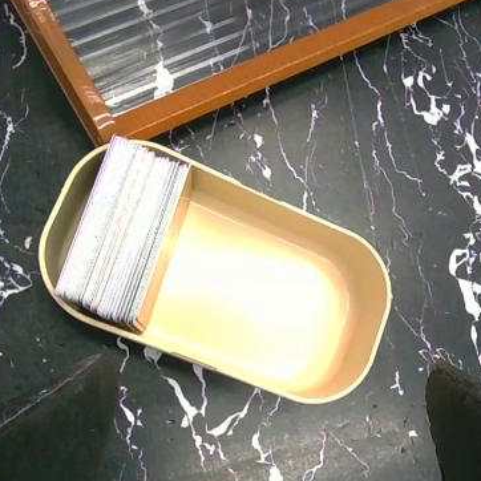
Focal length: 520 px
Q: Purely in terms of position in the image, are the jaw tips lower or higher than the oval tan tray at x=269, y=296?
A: lower
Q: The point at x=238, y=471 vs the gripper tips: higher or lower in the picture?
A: lower
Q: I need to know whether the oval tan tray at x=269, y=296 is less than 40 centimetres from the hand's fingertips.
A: yes
